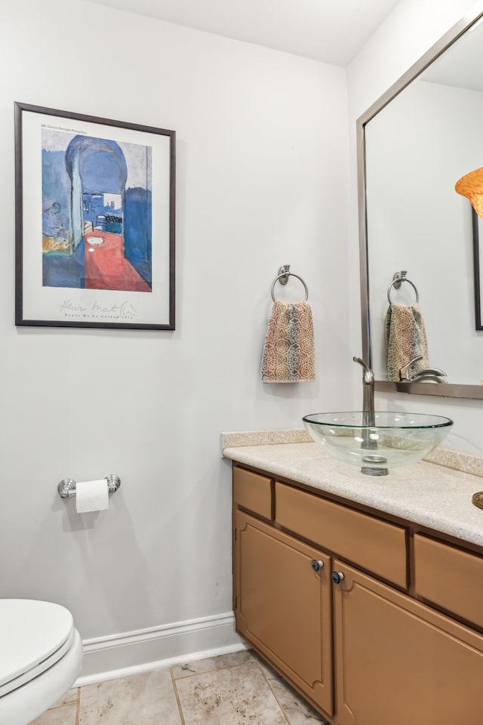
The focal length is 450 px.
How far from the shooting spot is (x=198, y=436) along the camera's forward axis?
1868 mm

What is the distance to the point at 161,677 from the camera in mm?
1697

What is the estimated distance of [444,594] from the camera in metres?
0.98

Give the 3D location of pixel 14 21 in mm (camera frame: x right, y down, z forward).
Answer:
(-826, -1241, 1644)

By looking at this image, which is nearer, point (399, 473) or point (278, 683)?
point (399, 473)

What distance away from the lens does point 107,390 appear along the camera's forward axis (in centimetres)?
175

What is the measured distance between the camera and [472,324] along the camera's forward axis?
1.44 metres

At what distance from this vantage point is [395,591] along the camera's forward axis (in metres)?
1.11

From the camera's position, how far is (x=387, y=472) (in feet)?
4.60

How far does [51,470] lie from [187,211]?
1.15 meters

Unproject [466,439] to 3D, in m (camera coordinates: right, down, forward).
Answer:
(0.75, 0.26, 1.49)

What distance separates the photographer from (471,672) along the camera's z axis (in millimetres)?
921

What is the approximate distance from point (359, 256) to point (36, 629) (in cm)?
181

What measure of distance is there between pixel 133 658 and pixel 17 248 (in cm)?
160

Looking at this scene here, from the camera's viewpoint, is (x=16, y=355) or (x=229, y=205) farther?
(x=229, y=205)

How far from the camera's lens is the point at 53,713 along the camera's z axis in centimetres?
152

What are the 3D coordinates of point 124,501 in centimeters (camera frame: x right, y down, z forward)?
(-46, 54, 176)

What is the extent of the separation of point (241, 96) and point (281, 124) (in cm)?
21

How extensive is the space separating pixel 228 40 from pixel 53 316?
1392 millimetres

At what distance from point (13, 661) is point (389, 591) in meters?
0.91
